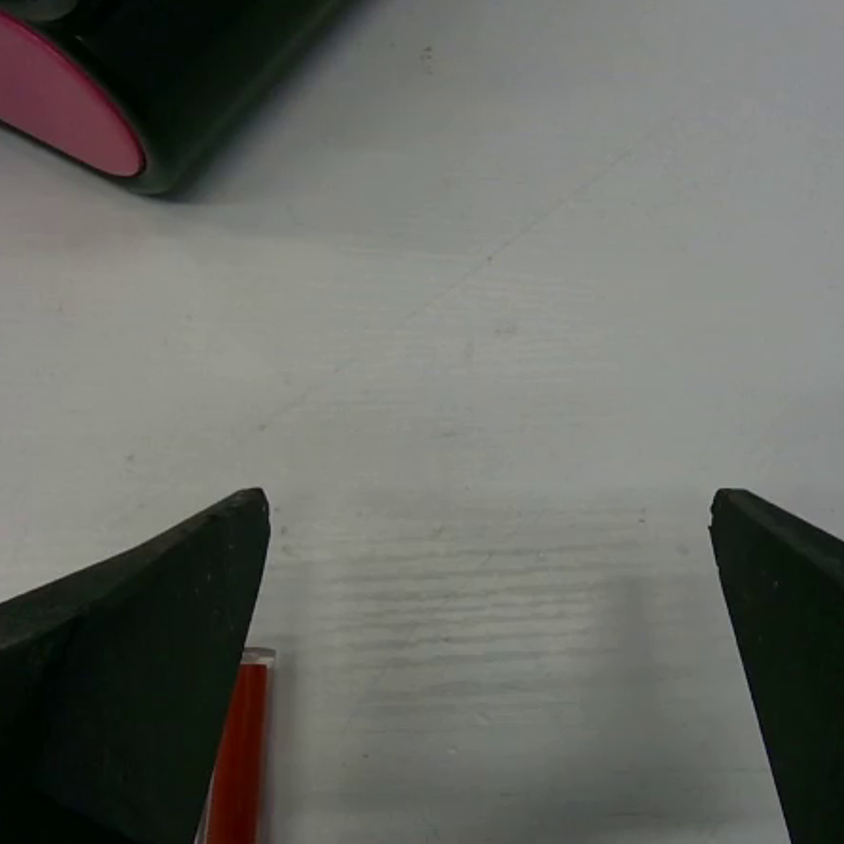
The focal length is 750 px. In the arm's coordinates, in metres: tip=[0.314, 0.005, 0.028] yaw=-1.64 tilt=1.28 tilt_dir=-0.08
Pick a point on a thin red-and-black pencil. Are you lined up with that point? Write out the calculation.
Thin red-and-black pencil: pixel (239, 752)
Going straight down, the gripper lands at: (478, 561)
Error right in the image ≈ -0.052 m
Error up in the image ≈ -0.044 m
Image right, in the arm's axes = (cos(yaw), sin(yaw)) = (cos(-1.64), sin(-1.64)) = (-0.069, -0.998)
Image up, in the arm's axes = (-sin(yaw), cos(yaw)) = (0.998, -0.069)
Move = error right · image right + error up · image up = -0.052 · (-0.069, -0.998) + (-0.044) · (0.998, -0.069) = (-0.040, 0.055) m
New position = tip + move = (0.314, 0.005) + (-0.040, 0.055) = (0.274, 0.060) m
Length of the move = √((-0.040)² + 0.055²) = 0.068 m
Lined up (within 0.02 m)? 0.068 ≥ 0.02, so no
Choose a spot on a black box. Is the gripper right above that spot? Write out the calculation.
Black box: pixel (110, 31)
Going straight down, the gripper lands at: (478, 561)
Error right in the image ≈ -0.091 m
Error up in the image ≈ 0.114 m
Image right, in the arm's axes = (cos(yaw), sin(yaw)) = (cos(-1.64), sin(-1.64)) = (-0.069, -0.998)
Image up, in the arm's axes = (-sin(yaw), cos(yaw)) = (0.998, -0.069)
Move = error right · image right + error up · image up = -0.091 · (-0.069, -0.998) + 0.114 · (0.998, -0.069) = (0.120, 0.083) m
New position = tip + move = (0.314, 0.005) + (0.120, 0.083) = (0.434, 0.088) m
Length of the move = √(0.120² + 0.083²) = 0.146 m
Lined up (within 0.02 m)? 0.146 ≥ 0.02, so no
